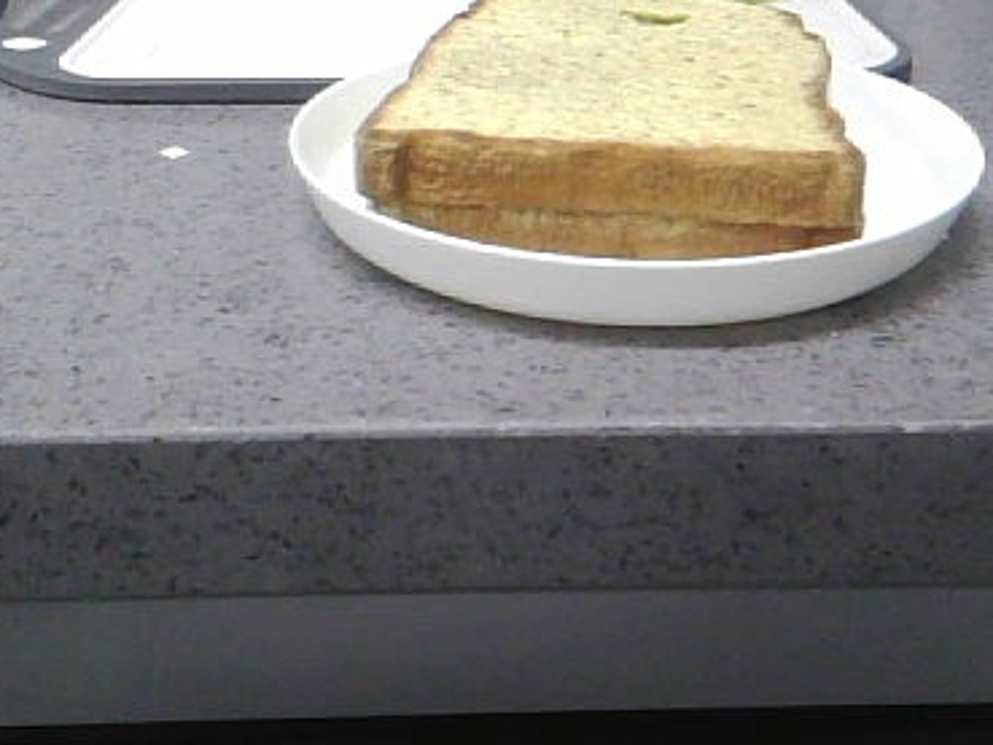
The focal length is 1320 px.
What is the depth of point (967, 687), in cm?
31.6
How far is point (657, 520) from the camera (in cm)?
27.0
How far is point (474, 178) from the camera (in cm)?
30.4
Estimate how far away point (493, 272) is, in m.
0.29
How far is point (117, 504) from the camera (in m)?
0.27
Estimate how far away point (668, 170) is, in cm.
29.5
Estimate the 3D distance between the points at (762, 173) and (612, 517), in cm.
8.3
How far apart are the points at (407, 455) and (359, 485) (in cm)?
1.2
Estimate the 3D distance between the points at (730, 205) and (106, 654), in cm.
17.5
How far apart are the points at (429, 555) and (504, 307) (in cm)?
5.7
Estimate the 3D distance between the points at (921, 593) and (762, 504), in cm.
6.4
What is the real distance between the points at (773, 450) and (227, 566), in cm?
11.4
